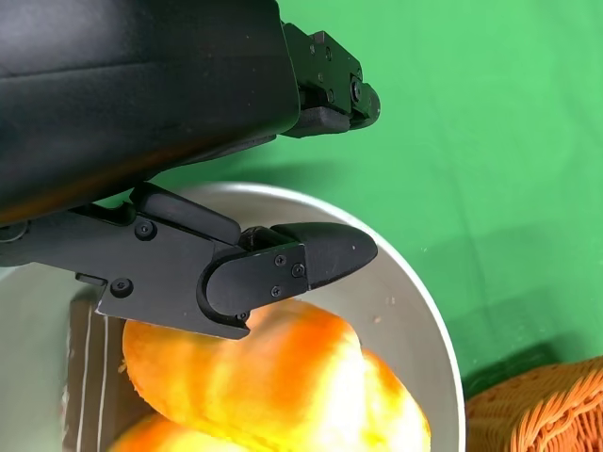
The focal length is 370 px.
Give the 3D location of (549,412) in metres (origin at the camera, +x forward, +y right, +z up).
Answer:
(0.197, 0.131, -0.100)

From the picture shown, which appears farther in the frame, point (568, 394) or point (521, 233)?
point (521, 233)

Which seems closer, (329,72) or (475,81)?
(329,72)

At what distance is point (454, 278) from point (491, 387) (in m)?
0.090

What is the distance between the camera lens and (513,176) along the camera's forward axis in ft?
0.994

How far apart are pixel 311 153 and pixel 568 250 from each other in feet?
0.830

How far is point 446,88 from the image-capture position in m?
0.284

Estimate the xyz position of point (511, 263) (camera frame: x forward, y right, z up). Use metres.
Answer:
(0.301, 0.167, -0.029)

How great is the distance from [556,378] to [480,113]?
0.200 m

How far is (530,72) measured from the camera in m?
0.317

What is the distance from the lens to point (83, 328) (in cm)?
18.5

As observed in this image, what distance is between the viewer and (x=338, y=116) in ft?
0.486

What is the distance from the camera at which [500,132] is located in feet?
0.989

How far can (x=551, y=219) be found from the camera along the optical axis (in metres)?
0.317

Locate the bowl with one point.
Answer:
(415,293)

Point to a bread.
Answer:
[274, 378]

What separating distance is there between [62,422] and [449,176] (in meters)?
0.284

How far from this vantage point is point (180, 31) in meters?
0.073
